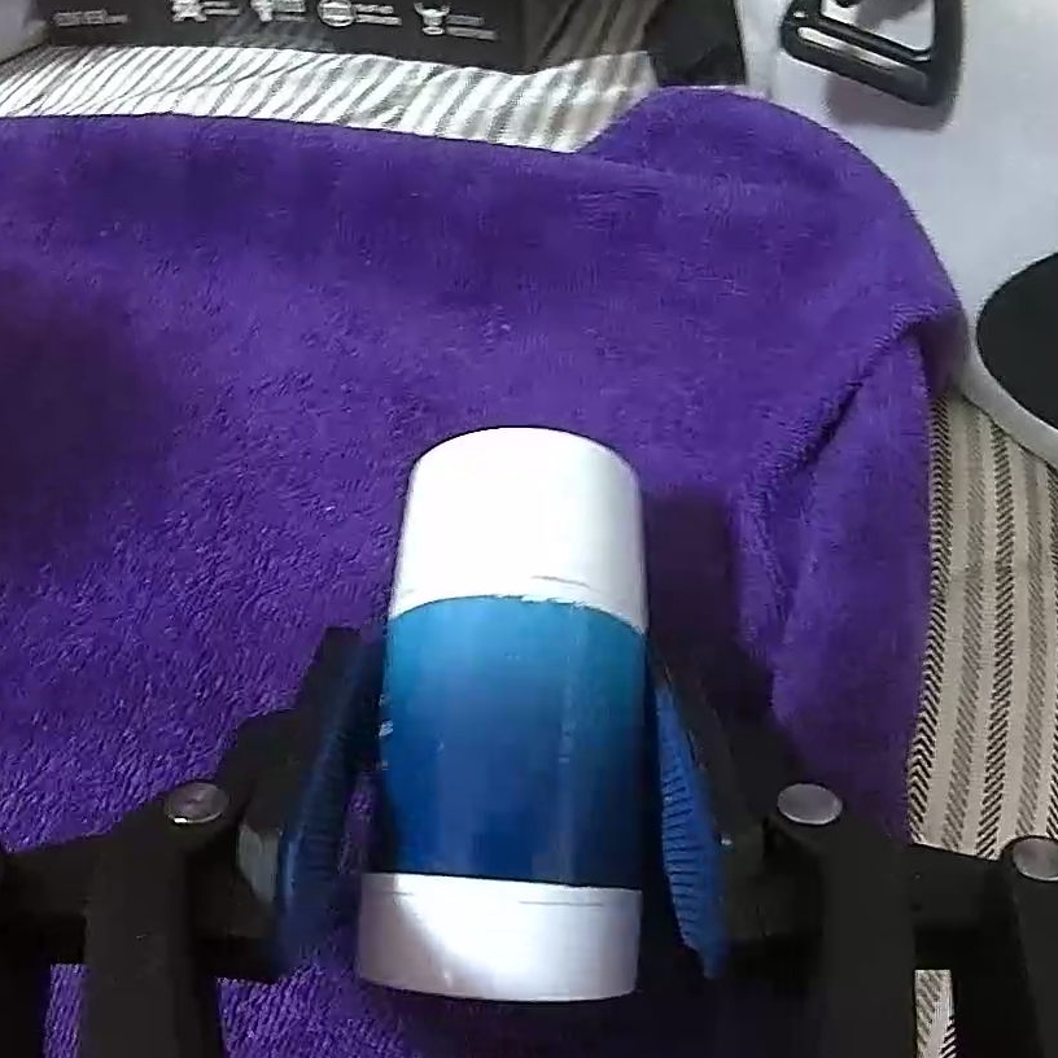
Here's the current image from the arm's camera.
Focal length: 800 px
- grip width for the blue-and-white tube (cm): 3.3
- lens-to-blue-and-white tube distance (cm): 7.9
